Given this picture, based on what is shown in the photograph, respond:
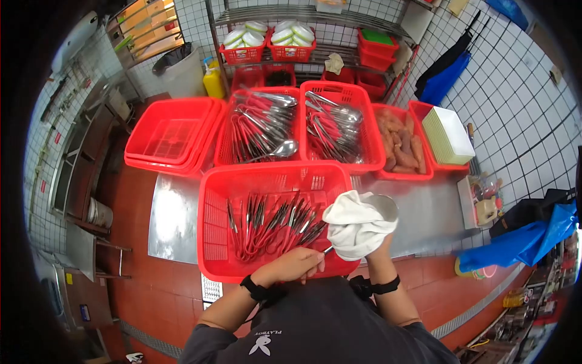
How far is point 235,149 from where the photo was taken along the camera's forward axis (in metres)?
0.742

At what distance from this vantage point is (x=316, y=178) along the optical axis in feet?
2.392

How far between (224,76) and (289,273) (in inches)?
80.16

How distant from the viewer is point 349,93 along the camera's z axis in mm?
828

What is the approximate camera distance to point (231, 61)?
136.3 centimetres

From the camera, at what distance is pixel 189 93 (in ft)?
5.651

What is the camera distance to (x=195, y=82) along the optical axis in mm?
1591

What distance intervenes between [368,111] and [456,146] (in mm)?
495

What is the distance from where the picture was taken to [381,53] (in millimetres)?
1426

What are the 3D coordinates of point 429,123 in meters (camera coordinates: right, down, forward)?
(0.665, -0.355, 0.815)

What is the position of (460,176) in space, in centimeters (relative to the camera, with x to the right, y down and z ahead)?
(89.6, -6.7, 81.6)

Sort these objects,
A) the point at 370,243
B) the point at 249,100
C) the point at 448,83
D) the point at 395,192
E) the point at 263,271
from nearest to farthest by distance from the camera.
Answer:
the point at 370,243 < the point at 263,271 < the point at 249,100 < the point at 395,192 < the point at 448,83

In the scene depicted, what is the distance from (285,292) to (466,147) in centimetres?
102.5

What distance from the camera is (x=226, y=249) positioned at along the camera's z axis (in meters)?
0.618

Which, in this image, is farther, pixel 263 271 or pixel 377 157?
pixel 377 157

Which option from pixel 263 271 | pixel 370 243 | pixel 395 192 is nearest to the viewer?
pixel 370 243

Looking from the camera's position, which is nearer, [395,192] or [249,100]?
[249,100]

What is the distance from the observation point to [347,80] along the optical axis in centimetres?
179.8

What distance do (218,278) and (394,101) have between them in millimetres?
2260

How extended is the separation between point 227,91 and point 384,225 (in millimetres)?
2127

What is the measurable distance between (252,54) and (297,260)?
1673mm

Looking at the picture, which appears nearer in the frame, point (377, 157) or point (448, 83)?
point (377, 157)

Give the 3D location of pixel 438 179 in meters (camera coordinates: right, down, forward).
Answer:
(0.718, -0.047, 0.831)
